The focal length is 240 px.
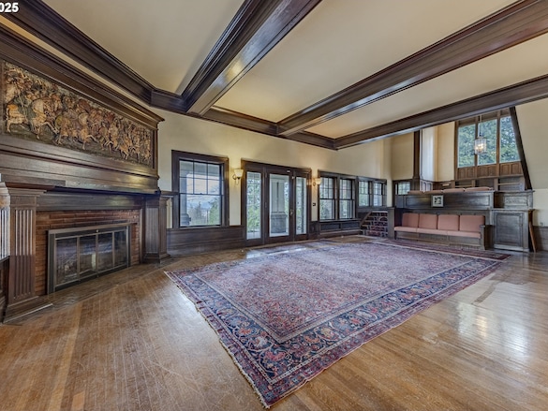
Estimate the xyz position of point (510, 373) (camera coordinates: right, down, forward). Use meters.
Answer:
(1.62, 1.15, 1.62)

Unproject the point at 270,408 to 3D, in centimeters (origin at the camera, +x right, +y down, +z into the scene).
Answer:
(-2, 115, 135)

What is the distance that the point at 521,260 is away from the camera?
4930 mm

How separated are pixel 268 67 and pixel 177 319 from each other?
12.9 ft

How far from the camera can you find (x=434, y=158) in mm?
11698

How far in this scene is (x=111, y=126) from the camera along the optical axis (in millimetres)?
3870

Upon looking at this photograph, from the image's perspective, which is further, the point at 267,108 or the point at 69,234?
the point at 267,108

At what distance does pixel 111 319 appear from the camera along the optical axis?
94.7 inches

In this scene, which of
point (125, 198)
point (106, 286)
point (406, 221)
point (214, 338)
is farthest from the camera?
point (406, 221)

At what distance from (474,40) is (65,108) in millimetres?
5467

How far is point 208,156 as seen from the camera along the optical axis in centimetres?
565

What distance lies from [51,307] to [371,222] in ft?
30.5

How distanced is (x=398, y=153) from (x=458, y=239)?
17.4 feet

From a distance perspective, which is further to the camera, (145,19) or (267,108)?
(267,108)

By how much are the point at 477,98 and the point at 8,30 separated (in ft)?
24.6

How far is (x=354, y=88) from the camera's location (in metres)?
4.65

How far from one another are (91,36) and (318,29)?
306 centimetres

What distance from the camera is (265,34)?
9.46 ft

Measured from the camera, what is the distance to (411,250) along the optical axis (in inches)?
239

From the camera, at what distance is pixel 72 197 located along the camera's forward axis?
129 inches

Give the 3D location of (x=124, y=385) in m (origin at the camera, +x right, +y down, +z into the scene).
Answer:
(-0.96, 1.15, 1.53)

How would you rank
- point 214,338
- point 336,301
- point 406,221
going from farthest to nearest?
point 406,221, point 336,301, point 214,338

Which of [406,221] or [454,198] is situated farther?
[406,221]
